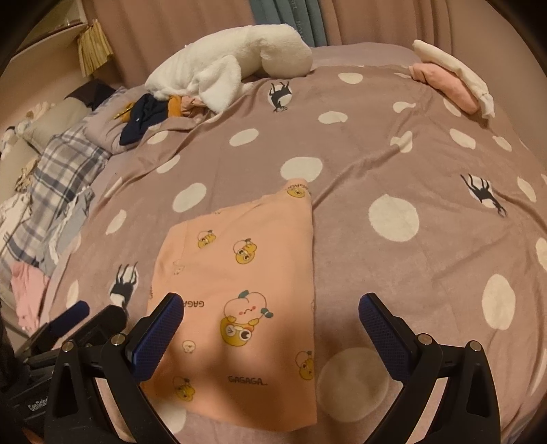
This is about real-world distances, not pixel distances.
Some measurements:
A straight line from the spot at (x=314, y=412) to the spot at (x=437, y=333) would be 13.2 centimeters long.
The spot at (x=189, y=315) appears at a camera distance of 17.1 centimeters.
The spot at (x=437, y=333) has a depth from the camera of 13.7 centimeters.
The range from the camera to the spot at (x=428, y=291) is 16.3 centimeters.
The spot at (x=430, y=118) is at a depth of 32.2 centimeters.
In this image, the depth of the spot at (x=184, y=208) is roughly 31.7 centimeters.
